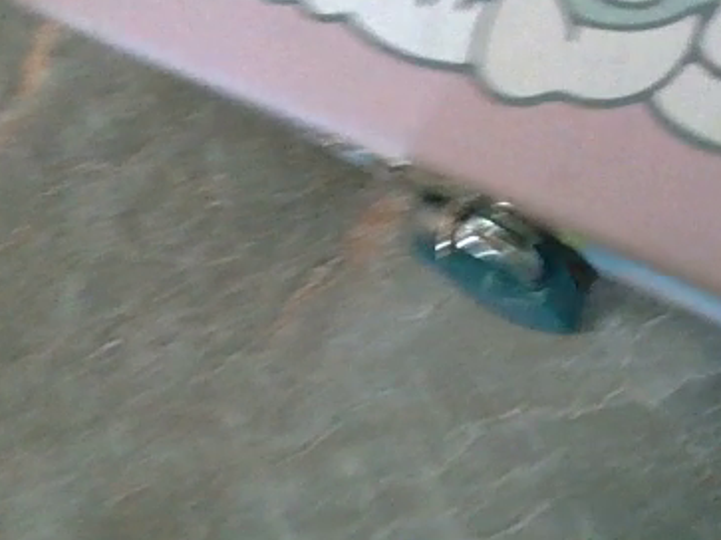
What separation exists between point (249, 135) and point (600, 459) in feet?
0.335

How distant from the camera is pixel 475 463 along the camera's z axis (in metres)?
0.142

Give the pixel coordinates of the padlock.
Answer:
(521, 274)

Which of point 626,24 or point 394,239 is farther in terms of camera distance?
point 394,239

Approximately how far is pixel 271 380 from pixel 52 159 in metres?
0.088

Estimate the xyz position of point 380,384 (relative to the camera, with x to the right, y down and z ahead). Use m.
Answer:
(0.004, 0.023, 0.153)

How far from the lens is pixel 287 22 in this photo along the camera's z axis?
0.083 meters

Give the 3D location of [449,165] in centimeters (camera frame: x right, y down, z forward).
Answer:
(0.8, -1.0, 7.3)

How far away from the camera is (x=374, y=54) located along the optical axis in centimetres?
7.8

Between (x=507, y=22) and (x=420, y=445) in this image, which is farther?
(x=420, y=445)

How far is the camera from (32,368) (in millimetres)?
197

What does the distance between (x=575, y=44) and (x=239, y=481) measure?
0.409 feet

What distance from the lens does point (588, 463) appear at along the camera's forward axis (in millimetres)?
133

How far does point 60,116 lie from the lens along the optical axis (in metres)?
0.205

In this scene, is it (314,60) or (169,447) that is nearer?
(314,60)

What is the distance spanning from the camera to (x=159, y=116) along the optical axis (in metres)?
0.190

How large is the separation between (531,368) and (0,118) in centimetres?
15.9

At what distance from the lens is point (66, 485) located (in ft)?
0.613
